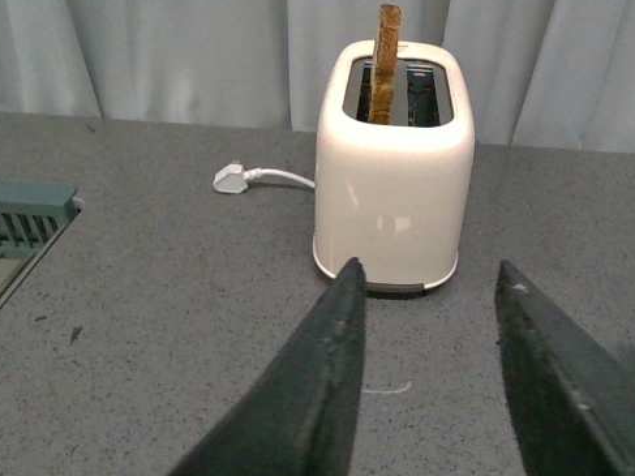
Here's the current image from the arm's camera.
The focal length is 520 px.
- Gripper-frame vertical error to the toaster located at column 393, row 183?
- down 134 mm
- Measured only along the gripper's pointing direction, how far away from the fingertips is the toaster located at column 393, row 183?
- ~267 mm
